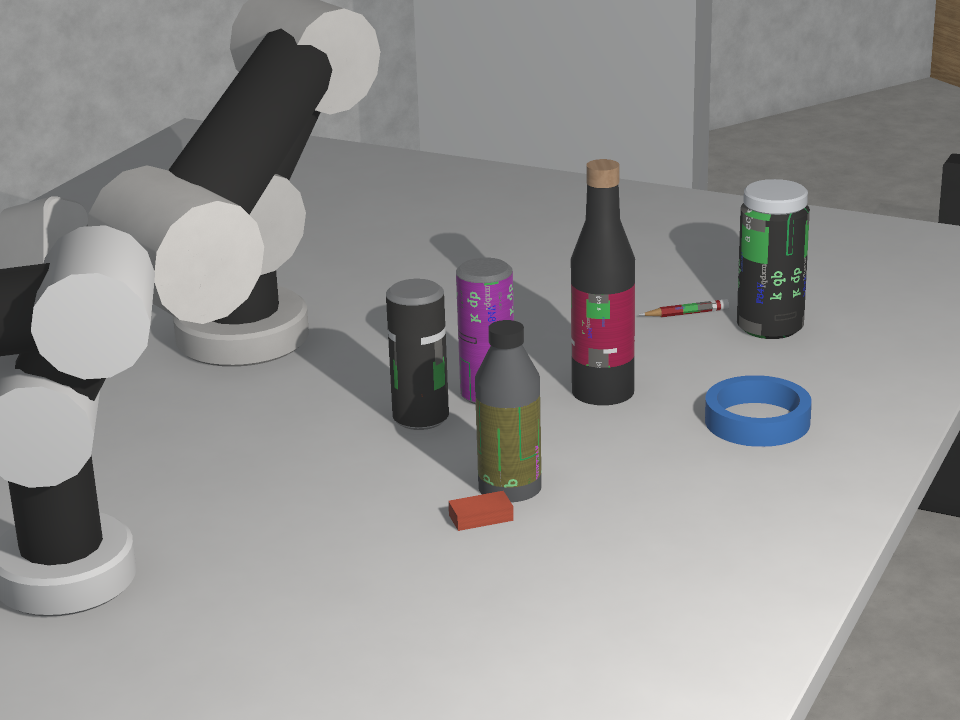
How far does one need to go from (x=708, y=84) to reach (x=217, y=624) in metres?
2.25

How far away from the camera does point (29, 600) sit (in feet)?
4.91

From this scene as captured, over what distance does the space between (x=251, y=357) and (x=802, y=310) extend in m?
0.56

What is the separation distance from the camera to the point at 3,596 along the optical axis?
1.51m

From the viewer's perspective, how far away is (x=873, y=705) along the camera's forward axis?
2870 millimetres

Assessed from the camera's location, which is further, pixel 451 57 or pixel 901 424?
pixel 451 57

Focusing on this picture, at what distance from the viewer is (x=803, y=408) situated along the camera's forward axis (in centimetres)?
173.5

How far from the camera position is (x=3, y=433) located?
4.718ft

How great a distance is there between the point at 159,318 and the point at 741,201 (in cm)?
71.4

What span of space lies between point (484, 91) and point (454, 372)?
184.8 cm

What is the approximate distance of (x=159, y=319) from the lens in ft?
6.59

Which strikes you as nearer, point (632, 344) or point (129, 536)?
point (129, 536)

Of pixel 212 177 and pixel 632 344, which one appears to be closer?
pixel 212 177

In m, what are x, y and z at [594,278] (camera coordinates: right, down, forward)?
(0.105, -0.075, 1.748)

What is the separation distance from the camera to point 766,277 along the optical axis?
1.89 m

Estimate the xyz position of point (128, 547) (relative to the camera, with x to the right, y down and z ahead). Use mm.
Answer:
(-284, 151, 1534)

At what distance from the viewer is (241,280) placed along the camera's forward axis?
5.145 feet

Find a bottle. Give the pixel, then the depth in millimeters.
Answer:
(602, 295), 1754 millimeters
